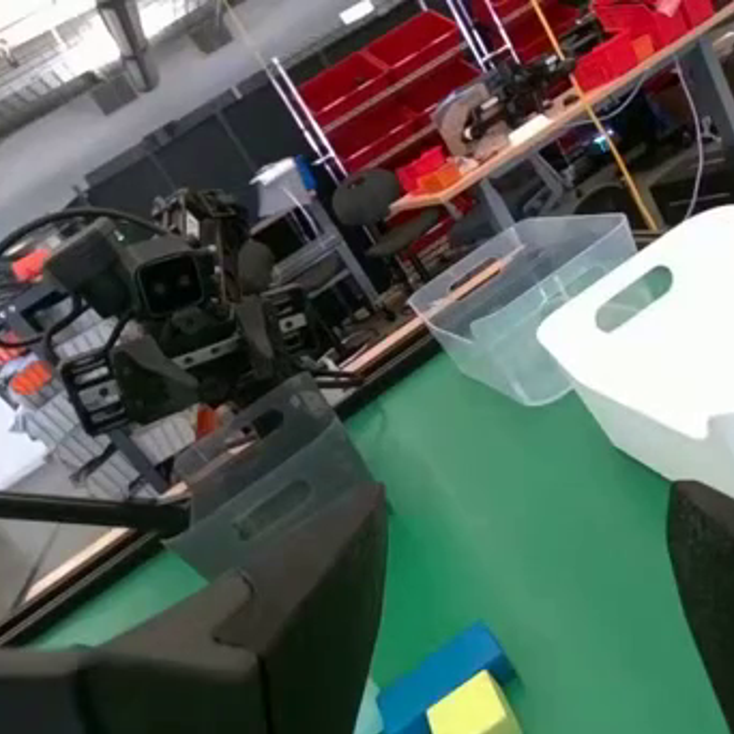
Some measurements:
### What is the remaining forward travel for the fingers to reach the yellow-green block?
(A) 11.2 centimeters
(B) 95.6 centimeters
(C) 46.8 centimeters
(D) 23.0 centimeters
A

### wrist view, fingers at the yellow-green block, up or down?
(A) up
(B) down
B

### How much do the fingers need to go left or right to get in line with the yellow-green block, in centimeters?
0.3 centimeters to the left

